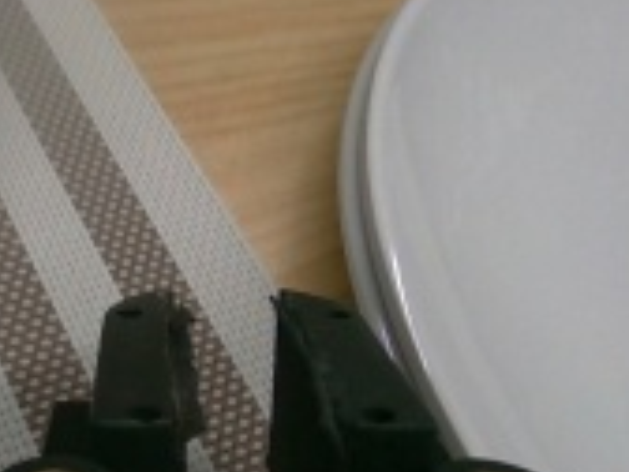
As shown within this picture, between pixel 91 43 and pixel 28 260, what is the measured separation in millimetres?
56

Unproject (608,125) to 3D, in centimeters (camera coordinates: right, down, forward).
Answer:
(6.1, -2.3, 19.1)

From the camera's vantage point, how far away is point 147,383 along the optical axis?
0.078 meters

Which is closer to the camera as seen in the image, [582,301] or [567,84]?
[582,301]

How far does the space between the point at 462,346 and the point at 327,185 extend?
54mm

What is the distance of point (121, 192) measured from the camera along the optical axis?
0.141 meters

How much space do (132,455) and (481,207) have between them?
0.328 ft

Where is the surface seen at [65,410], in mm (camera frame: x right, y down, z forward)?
(-26, 18, 81)

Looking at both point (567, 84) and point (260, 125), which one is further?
point (567, 84)

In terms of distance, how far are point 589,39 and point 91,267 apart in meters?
0.127

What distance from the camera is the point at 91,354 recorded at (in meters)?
0.120

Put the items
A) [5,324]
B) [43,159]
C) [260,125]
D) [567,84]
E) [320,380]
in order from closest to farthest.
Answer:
[320,380]
[5,324]
[43,159]
[260,125]
[567,84]

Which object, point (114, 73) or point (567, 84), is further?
point (567, 84)

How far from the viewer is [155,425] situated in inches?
2.78

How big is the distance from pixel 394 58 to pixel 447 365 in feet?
0.196

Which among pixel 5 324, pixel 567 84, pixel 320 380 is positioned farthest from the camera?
pixel 567 84

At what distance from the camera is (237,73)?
6.72 inches

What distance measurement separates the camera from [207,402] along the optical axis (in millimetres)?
121

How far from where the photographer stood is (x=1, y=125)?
0.141 meters

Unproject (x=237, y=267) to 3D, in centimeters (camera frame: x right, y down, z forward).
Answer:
(-1.3, 0.5, 14.0)

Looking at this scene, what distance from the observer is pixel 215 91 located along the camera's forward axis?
0.165 m

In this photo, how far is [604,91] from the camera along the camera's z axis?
19.7 cm
